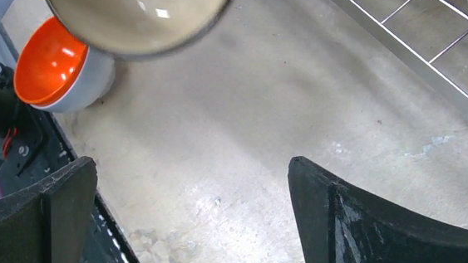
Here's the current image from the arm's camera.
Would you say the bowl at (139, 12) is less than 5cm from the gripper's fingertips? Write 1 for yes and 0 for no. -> 0
